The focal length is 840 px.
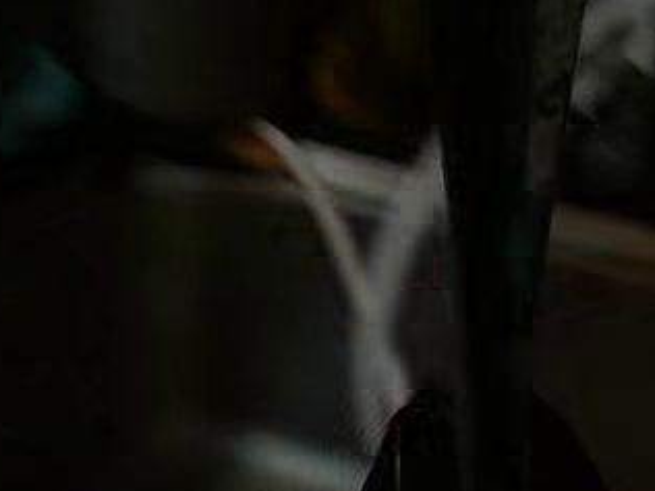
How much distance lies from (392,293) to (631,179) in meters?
0.194

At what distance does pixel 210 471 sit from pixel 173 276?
0.404 ft

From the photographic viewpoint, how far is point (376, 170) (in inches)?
17.51

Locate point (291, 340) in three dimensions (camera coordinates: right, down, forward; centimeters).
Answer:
(-1.9, 5.3, 46.6)

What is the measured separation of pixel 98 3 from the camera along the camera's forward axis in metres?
0.425

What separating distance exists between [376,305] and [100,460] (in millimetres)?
212

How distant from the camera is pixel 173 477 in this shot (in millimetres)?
476

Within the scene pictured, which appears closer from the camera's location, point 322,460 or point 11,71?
point 11,71

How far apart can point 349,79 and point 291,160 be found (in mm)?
59

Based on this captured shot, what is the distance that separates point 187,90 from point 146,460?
205 millimetres

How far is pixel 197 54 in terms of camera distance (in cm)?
41.5

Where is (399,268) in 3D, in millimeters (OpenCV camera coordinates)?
(28, 9, 322)

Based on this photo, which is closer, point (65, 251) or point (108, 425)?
point (65, 251)

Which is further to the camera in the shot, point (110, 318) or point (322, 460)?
point (322, 460)

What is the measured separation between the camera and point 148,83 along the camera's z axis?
0.425m

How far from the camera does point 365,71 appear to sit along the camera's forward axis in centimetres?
46.0

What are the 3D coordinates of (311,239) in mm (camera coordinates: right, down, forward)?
(-8, -3, 444)

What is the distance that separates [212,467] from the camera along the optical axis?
19.13 inches

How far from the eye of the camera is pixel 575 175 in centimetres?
44.5

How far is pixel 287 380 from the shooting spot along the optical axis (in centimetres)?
47.7

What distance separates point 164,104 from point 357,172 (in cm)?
10.3
